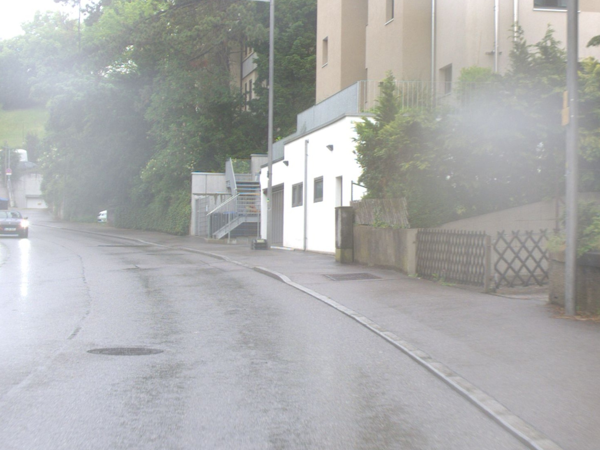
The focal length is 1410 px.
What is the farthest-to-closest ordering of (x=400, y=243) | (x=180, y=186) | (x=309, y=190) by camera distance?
(x=180, y=186) > (x=309, y=190) > (x=400, y=243)

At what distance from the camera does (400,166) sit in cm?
2988

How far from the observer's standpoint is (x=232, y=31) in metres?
70.4

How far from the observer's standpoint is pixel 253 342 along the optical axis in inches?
619

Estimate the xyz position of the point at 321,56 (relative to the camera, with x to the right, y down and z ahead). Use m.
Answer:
(0.96, -7.57, 63.78)

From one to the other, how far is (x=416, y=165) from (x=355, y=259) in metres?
6.58

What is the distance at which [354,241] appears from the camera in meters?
33.1

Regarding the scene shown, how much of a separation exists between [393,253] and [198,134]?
35283 mm

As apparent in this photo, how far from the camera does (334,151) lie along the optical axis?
4072 cm

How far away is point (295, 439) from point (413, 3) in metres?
35.1

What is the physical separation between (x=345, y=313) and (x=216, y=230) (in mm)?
40986

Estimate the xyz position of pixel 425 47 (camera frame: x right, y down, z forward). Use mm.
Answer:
(3825, -5394, 42882)

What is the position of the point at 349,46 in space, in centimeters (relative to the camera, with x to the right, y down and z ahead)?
(185, -664, 5253)

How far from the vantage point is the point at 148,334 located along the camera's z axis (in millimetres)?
16875

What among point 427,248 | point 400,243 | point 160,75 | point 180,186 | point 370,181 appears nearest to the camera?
point 427,248

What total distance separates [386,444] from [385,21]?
3855 cm

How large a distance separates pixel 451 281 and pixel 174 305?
20.6 feet

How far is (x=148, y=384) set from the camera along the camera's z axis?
39.6ft

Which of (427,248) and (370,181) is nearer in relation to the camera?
(427,248)

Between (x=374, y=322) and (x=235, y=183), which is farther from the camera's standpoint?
(x=235, y=183)

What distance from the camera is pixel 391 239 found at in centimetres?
3020

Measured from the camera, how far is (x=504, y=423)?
32.5ft
